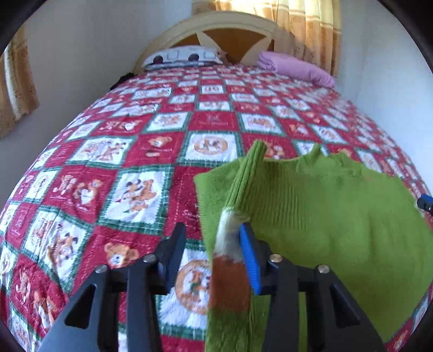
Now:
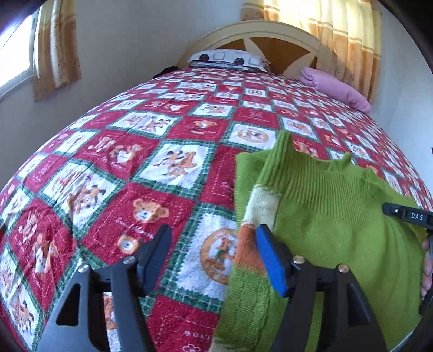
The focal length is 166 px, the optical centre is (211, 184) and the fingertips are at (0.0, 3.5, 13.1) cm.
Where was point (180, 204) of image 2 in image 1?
[146, 243]
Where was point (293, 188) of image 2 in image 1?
[262, 206]
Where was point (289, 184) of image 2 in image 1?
[258, 204]
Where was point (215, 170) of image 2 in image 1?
[175, 198]
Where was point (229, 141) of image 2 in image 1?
[186, 159]
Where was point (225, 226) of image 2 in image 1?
[194, 258]
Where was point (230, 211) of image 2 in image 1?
[196, 241]
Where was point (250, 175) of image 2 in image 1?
[212, 197]
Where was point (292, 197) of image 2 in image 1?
[262, 218]
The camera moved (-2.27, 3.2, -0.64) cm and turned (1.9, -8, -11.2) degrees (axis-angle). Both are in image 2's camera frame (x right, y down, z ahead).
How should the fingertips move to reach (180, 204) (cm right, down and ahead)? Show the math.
Match in image 1: (146, 243)
Lens distortion: too large to triangulate
Depth by eye: about 16.1 cm
Right of the camera = (x - centre x) * depth / focal length = (180 - 211) * 16.1 / 166 = -3.0 cm
Down from the camera = (y - centre y) * depth / focal length = (204 - 184) * 16.1 / 166 = 1.9 cm
From the fingertips = (right, down, depth) - fingertips = (-3.0, 1.9, 16.1) - (0.0, 3.5, 13.1) = (-3.0, -1.6, 3.0) cm
Between the fingers? no
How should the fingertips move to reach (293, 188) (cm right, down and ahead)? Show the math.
Match in image 1: (262, 206)
Lens distortion: small
Corrected for the turn = (262, 206) rotated by (-1.9, 8, 11.2) degrees = (283, 225)
Parallax in y = 225 - 188 = 37 px
Pixels from centre = 225 - 184 = 41 px
Depth = (focal length * move down - pixels from centre * move ahead) / parallax = (166 * 3.2 - 41 * (-0.64)) / 37 = (531.2 - (-26.24)) / 37 = 557.44 / 37 = 15.1 cm
Right of the camera: about 8.1 cm
Down from the camera: about 0.3 cm
From the fingertips = (right, down, depth) - fingertips = (8.1, 0.3, 15.1) - (0.0, 3.5, 13.1) = (8.1, -3.2, 2.0) cm
Between the fingers? no
